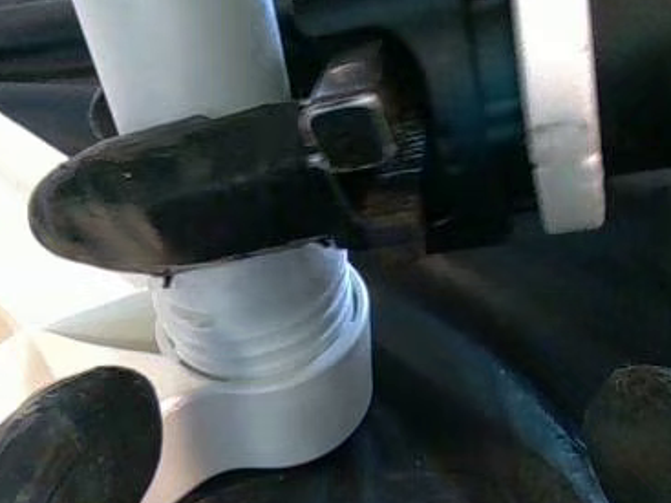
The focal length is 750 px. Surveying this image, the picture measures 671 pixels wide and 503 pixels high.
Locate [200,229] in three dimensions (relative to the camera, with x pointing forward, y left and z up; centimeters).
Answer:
(12.0, 2.2, 0.3)

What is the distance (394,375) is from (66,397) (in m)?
0.125

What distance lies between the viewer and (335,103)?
100 mm

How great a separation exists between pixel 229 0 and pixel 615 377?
0.084 metres

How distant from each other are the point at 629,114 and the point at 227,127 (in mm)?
59

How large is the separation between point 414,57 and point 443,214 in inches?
0.95

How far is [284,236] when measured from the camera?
11.9cm

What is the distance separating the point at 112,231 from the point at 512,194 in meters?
0.066

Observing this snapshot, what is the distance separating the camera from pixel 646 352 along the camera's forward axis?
0.623ft

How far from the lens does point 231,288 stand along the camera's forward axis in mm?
150

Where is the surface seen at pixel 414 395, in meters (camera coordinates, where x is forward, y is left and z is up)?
(0.190, -0.020, -0.037)

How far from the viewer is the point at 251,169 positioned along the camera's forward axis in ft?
0.373

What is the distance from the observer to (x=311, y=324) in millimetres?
162

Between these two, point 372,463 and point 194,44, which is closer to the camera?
point 194,44

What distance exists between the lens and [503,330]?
0.666ft

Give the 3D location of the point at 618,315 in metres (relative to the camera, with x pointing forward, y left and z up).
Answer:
(0.200, -0.075, -0.017)

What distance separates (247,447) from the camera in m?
0.169

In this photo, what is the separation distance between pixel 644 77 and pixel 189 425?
0.113 metres

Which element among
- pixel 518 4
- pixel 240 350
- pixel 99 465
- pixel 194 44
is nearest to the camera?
pixel 99 465

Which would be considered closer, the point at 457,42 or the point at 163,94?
the point at 457,42

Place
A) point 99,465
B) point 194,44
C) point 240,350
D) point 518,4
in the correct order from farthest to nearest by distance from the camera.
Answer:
point 240,350 → point 194,44 → point 518,4 → point 99,465

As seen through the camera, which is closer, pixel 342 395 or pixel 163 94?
pixel 163 94

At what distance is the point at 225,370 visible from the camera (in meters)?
0.161
